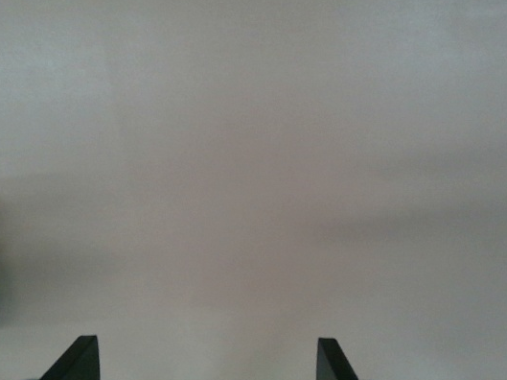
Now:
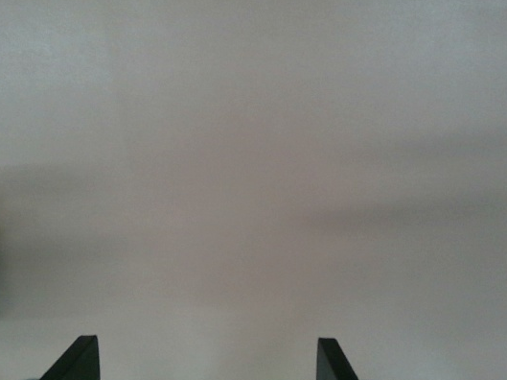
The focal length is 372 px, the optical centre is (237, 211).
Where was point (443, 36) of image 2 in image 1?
[421, 44]
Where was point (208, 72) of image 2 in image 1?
[201, 82]
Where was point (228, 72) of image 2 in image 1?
[220, 82]
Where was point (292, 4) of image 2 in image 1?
[279, 17]
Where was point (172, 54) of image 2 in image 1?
[167, 66]
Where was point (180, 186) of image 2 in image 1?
[177, 191]
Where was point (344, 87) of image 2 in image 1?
[330, 94]
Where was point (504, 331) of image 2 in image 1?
[497, 328]
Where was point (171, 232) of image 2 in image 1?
[169, 236]
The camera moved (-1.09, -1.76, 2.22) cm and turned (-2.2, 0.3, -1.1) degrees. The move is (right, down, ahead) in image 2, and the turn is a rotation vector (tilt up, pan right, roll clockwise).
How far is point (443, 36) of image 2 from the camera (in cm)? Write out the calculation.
In image 1: (421, 44)
Lens distortion: small
Corrected for the turn = (421, 44) rotated by (2.2, -0.3, 1.1) degrees = (425, 31)
Parallax in x = 425 − 443 = -18 px
Pixels from centre = 425 − 237 = 188 px
Depth = (focal length × move right − pixels from centre × move ahead) ÷ parallax = (372 × (-1.09) − 188 × 2.22) ÷ (-18) = (-405.48 − 417.36) ÷ (-18) = -822.84 ÷ (-18) = 45.7 cm
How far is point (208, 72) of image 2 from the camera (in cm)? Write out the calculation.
In image 1: (201, 82)
Lens distortion: small
Corrected for the turn = (201, 82) rotated by (2.2, -0.3, 1.1) degrees = (201, 65)
Parallax in x = 201 − 208 = -7 px, too small to triangulate
Depth by eye ≈ 48.3 cm
